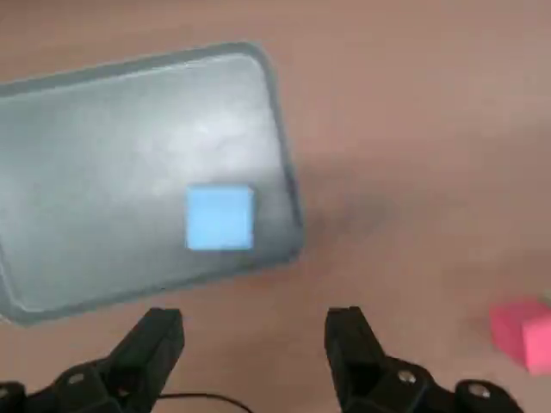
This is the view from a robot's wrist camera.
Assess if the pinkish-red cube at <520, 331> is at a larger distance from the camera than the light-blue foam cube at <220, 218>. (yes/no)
yes
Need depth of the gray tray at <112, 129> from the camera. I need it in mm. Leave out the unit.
354
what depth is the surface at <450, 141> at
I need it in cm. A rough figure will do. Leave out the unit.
40
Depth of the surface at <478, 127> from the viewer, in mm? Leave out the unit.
398
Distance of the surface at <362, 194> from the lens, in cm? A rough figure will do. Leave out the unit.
39
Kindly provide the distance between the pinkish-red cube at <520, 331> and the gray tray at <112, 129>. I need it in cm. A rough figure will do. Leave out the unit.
53
